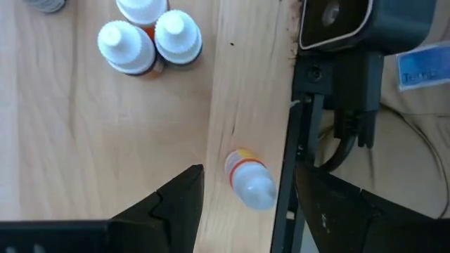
How far am I from the spot near (249, 180), measured at the fingertips?
Answer:
18 mm
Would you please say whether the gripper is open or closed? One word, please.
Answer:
Open
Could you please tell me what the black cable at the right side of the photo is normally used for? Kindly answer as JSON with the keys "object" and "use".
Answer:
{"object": "black cable", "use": "carrying power or data to a device"}
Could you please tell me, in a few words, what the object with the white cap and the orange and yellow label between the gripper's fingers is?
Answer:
A small bottle
